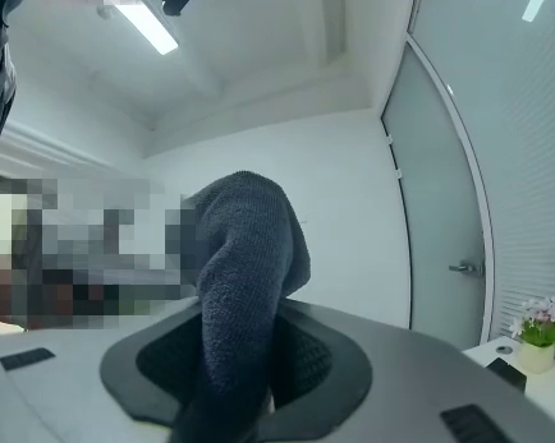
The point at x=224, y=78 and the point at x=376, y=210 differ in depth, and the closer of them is the point at x=376, y=210.
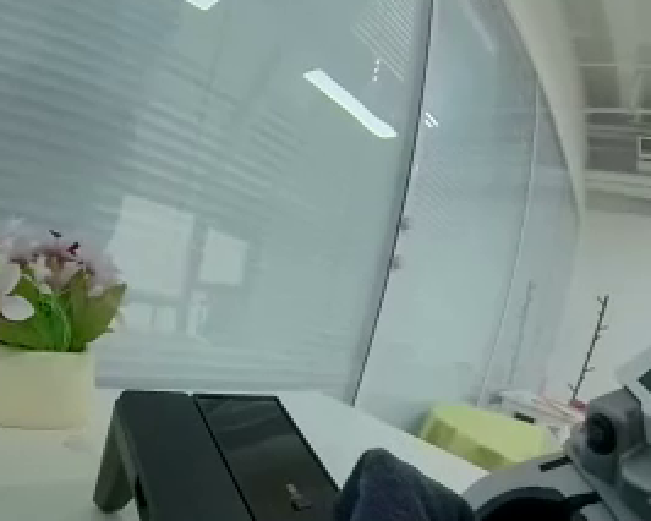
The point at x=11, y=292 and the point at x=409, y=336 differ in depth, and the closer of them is the point at x=11, y=292.
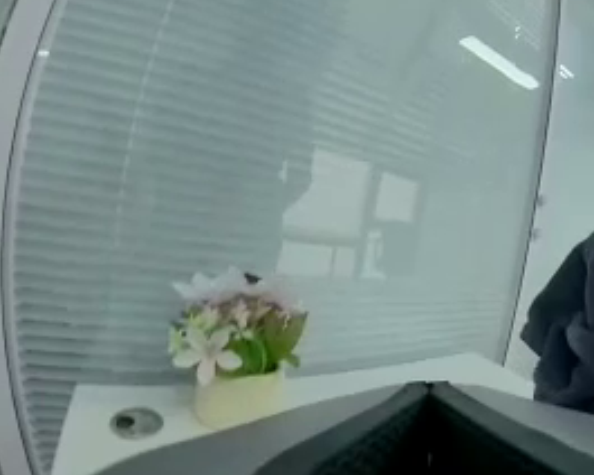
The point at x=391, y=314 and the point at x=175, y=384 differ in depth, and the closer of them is the point at x=175, y=384.
